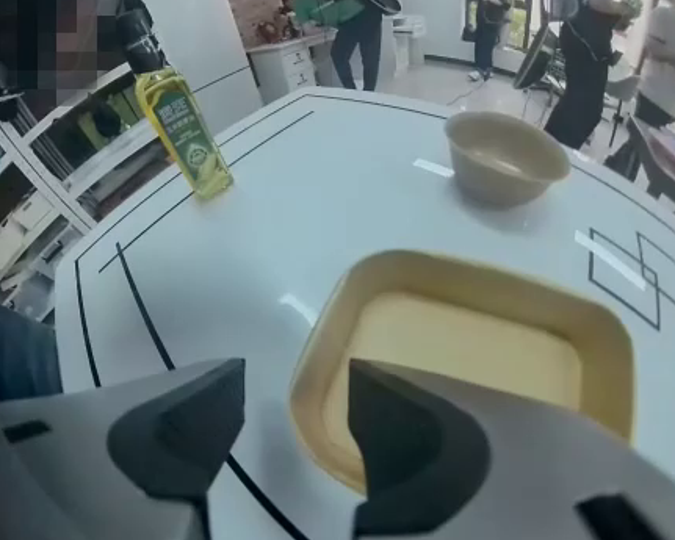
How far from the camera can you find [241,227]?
217mm

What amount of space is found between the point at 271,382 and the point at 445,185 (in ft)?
0.746

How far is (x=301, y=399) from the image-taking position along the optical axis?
0.110 metres

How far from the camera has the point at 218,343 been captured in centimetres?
15.7

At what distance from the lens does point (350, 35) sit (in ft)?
4.722

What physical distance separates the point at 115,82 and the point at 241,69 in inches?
34.57

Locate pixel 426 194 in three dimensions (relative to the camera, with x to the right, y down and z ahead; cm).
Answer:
(8.6, -6.9, 21.5)

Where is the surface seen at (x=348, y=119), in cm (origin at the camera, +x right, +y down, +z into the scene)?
(2.3, -22.3, 31.5)

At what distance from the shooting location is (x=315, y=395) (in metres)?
0.124

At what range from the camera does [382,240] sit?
19.3cm

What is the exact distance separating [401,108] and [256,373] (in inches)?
15.52

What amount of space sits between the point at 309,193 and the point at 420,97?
2.663 metres

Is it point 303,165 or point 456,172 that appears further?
point 303,165

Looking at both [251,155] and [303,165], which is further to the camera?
[251,155]

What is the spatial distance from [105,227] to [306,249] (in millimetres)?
323

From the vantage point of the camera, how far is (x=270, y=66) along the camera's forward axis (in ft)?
5.168

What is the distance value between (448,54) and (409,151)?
4.273m

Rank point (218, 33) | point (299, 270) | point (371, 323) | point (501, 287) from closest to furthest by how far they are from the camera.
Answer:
point (501, 287)
point (371, 323)
point (299, 270)
point (218, 33)

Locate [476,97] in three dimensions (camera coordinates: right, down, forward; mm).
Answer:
(1572, -1766, 2029)

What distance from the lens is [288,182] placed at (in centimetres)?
24.7

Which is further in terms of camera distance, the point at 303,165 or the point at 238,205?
the point at 303,165

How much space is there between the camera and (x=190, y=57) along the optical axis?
0.931m

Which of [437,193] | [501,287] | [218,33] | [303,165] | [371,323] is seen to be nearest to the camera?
[501,287]
